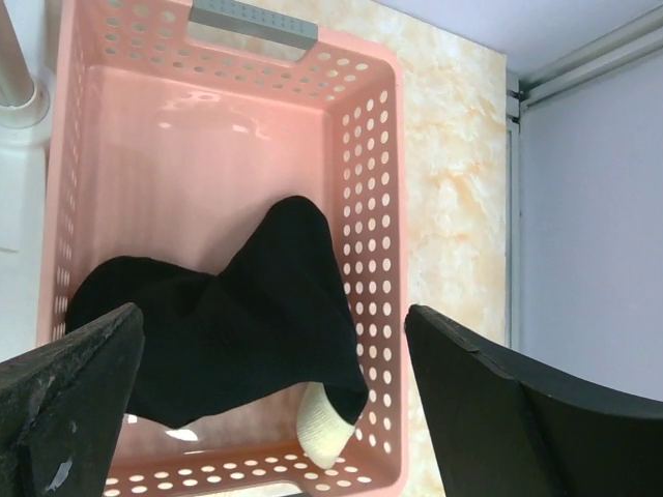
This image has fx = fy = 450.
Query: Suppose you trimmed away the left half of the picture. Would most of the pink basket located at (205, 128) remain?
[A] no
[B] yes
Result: A
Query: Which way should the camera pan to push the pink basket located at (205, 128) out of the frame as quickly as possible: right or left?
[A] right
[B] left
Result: A
